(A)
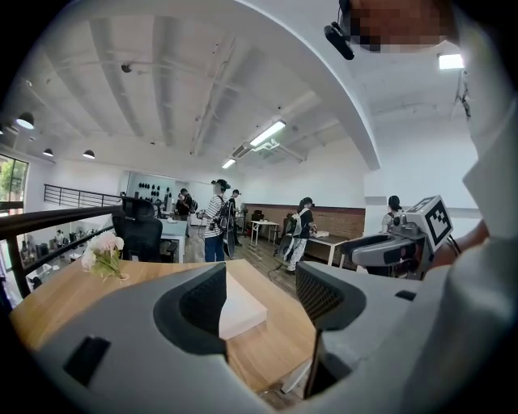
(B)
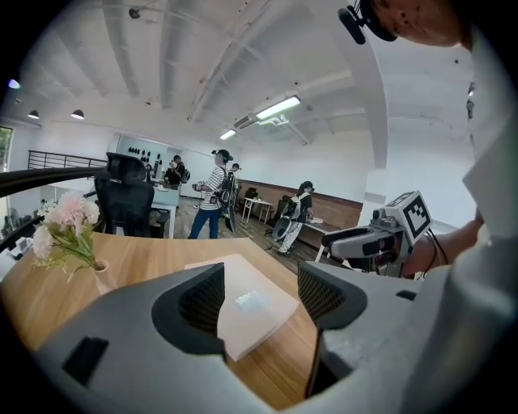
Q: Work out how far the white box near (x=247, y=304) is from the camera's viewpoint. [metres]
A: 0.28
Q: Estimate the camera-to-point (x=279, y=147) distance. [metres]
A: 4.17
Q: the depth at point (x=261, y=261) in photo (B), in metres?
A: 0.62
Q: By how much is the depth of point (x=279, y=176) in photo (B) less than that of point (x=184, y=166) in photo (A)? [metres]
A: 1.08
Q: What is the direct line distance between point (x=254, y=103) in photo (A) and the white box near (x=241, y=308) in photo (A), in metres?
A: 3.20
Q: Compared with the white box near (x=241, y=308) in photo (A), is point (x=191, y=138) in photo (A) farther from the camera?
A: Yes
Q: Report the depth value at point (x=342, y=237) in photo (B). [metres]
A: 0.21
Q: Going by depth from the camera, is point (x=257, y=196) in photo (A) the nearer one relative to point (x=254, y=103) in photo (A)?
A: No
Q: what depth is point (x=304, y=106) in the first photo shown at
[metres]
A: 1.95
